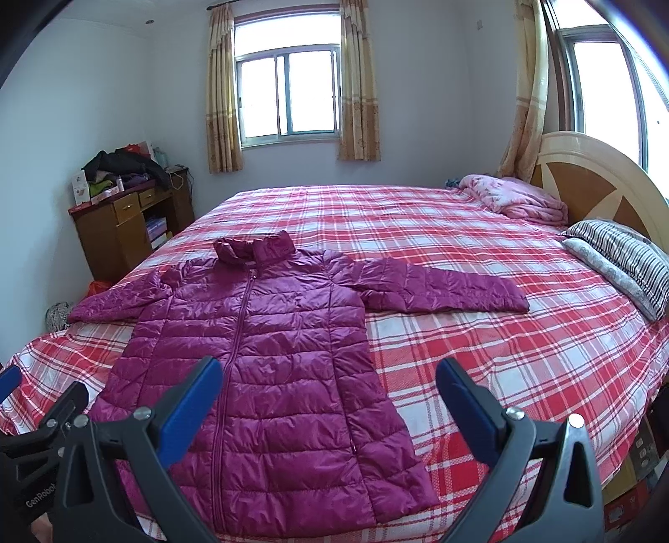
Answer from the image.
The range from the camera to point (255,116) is 78.7 inches.
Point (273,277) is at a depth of 19.7 inches.
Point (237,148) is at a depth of 79.5 inches.
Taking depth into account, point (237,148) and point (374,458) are 97.1 inches apart.
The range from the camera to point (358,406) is 10.5 inches.
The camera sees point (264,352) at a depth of 13.1 inches.
